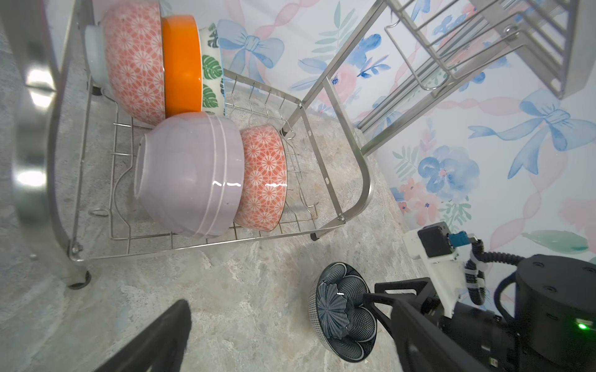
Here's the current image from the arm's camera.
Operator: how far ahead along the gripper direction is the plain lilac bowl near column 189, row 172
(Unit: cm) A rough figure will do. Write numbers in words.
Robot: eight centimetres
Operator: how far ahead along the gripper direction is the pink-patterned bowl near column 265, row 171
(Unit: cm) A rough figure will do. Write numbers in words.
Robot: twelve centimetres
Operator: how far ahead along the gripper direction is the orange bowl near column 183, row 71
(Unit: cm) A rough figure will do. Write numbers in words.
Robot: sixteen centimetres
Operator: In the wrist camera image, does the gripper need to move up or down to point straight at the pink-patterned bowl near column 265, row 171?
Robot: up
Operator: how much to move the arm left or right and up or down so it lines up with the orange bowl near column 183, row 71
(Unit: cm) A rough figure will do. Write numbers in words.
Robot: ten centimetres to the left, nine centimetres up
